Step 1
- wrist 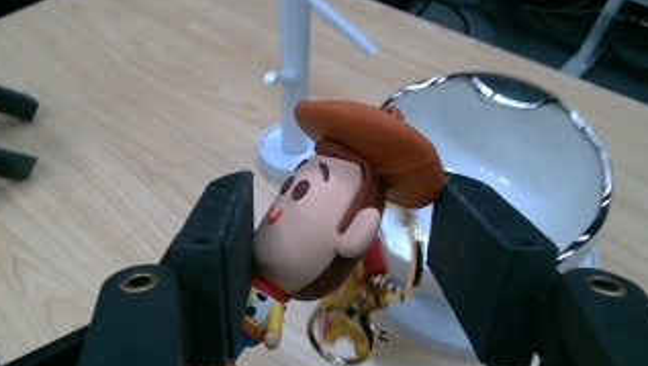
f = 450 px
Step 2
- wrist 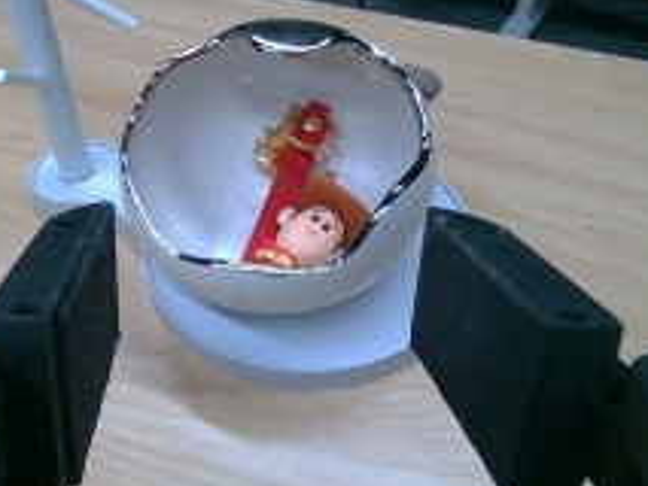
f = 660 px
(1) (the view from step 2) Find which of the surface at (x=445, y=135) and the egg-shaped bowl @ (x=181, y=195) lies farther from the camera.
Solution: surface at (x=445, y=135)
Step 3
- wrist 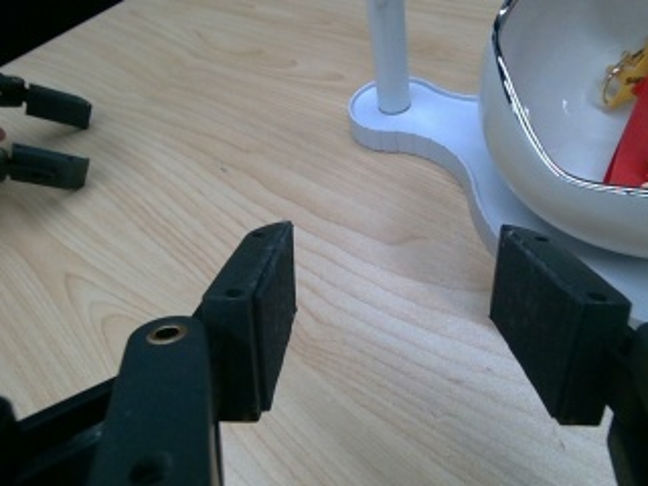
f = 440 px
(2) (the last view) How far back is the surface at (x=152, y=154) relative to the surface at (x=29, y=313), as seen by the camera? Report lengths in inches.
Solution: 2.6
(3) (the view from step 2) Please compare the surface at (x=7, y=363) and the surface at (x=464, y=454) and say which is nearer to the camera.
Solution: surface at (x=7, y=363)
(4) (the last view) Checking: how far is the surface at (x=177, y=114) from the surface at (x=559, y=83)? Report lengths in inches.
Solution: 10.3
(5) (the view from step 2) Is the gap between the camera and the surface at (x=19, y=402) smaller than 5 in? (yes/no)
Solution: Yes.
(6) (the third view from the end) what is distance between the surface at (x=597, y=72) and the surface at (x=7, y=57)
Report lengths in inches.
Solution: 67.2
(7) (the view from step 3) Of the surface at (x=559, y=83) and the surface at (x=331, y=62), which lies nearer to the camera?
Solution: surface at (x=559, y=83)
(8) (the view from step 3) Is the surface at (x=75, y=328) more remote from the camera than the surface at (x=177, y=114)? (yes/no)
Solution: No.
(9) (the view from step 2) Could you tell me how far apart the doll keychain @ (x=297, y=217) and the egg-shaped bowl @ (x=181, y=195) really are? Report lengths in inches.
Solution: 2.6
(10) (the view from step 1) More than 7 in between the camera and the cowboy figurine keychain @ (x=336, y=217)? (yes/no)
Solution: No.
